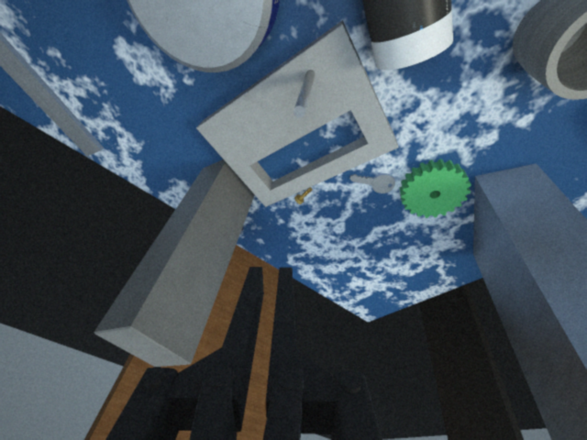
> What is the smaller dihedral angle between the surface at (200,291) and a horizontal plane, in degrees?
roughly 90°
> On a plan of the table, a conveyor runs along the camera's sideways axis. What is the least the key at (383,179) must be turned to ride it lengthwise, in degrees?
roughly 1°
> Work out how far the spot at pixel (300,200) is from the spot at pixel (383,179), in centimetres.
roughly 7.9cm
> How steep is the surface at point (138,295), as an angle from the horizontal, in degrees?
roughly 90°
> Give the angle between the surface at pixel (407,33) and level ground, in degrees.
roughly 10°
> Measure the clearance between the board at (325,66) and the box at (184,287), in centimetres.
roughly 0.4cm
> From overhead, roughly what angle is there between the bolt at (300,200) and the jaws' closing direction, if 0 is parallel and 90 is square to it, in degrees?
roughly 52°
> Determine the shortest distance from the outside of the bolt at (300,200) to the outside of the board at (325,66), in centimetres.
roughly 0.6cm
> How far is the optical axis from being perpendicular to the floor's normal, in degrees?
roughly 46°
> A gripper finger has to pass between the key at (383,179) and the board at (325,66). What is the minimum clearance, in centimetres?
roughly 1.4cm
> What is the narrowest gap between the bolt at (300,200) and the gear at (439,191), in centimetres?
roughly 7.9cm
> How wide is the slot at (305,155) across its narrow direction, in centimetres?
roughly 3.0cm
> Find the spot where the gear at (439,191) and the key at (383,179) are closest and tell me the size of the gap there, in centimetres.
roughly 0.5cm
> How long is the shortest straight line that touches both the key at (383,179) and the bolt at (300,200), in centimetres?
roughly 3.6cm
